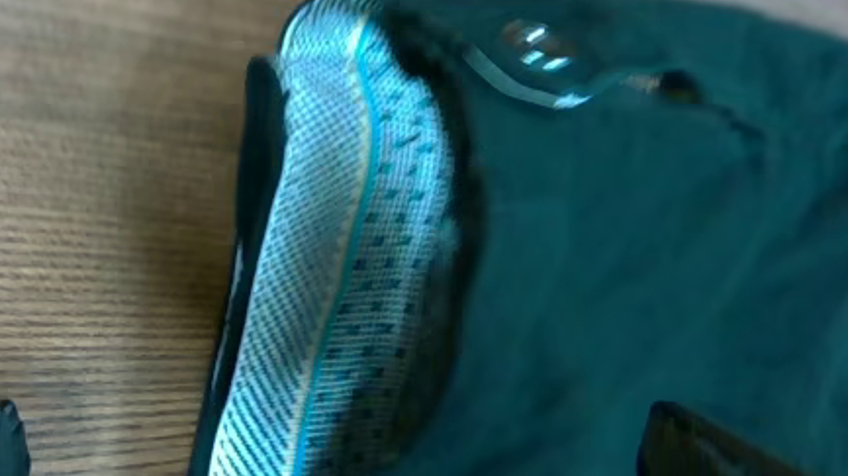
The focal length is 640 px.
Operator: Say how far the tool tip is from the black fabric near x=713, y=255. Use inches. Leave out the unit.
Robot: 7.5
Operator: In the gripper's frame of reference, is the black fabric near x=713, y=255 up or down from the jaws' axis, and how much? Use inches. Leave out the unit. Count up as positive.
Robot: -1.7
